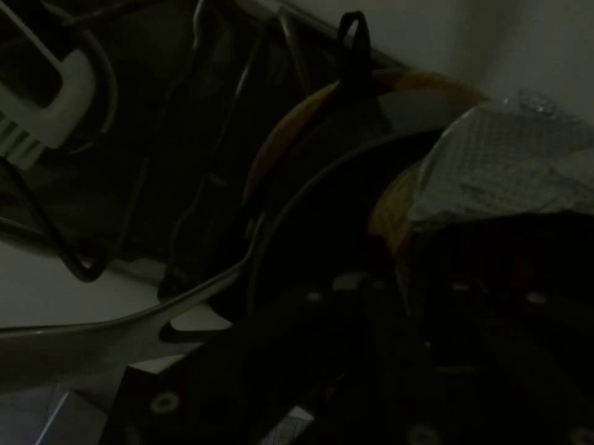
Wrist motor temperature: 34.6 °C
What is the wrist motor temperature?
The wrist motor temperature is 34.6 °C.

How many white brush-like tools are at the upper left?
There is one white brush-like tool at the upper left.

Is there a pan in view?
Yes, a dark pan.

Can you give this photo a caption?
A dim view of a dark pan on a stovetop, with a crinkled silvery sheet held above it.

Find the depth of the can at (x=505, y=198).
~0.124 m

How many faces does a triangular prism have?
Five faces.

